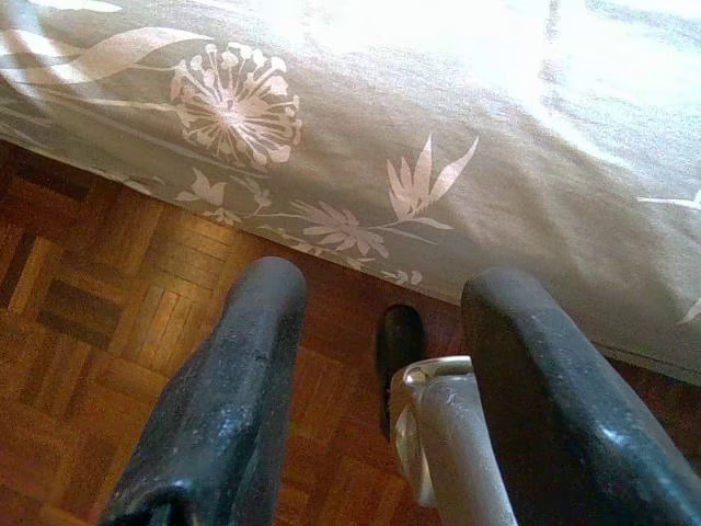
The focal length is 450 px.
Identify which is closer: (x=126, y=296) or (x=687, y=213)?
(x=687, y=213)

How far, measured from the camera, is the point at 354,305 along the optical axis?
68.6 centimetres

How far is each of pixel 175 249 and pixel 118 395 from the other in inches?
9.70

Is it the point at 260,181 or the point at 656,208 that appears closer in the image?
the point at 656,208

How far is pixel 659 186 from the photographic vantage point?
0.237 m

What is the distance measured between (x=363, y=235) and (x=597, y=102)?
17.4 centimetres

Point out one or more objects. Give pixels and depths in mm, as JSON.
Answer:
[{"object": "floor", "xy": [99, 317], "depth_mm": 703}]

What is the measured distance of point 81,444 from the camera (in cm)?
69.9

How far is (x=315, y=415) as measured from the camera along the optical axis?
68.9 cm

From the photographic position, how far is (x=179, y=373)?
0.222 feet

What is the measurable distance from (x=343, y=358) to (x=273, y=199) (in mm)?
407

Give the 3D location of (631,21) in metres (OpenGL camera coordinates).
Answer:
(0.155, 0.133, -0.239)

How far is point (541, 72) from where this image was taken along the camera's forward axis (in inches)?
9.52

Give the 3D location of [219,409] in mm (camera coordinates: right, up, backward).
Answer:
(-17, -19, -58)

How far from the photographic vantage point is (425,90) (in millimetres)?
248

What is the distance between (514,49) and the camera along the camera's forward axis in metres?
0.243

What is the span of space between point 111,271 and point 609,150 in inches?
27.69

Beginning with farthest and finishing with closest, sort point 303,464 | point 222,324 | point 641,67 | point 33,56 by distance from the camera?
1. point 303,464
2. point 33,56
3. point 641,67
4. point 222,324
